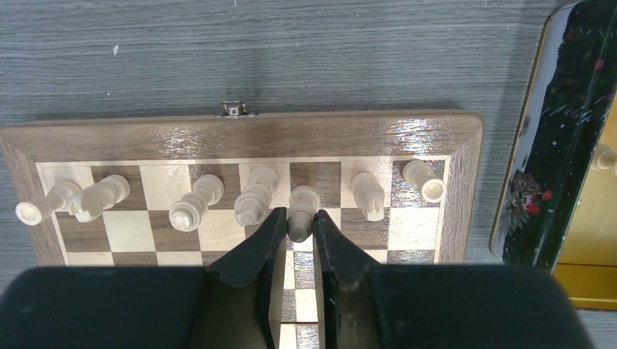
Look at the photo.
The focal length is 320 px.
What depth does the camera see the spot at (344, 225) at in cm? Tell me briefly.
19.9 centimetres from the camera.
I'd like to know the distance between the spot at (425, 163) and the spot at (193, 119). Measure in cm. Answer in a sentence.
My estimate is 13.8 centimetres.
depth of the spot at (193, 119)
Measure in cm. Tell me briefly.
18.4 centimetres from the camera.
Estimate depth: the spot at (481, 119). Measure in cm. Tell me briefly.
Somewhere near 17.8 centimetres.
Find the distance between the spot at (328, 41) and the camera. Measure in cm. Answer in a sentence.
The spot at (328, 41) sits about 18.9 centimetres away.
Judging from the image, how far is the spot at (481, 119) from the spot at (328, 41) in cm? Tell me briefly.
About 10.0 centimetres.
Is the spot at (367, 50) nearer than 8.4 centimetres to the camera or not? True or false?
false
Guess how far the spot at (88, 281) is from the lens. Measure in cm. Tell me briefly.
About 3.3 centimetres from the camera.
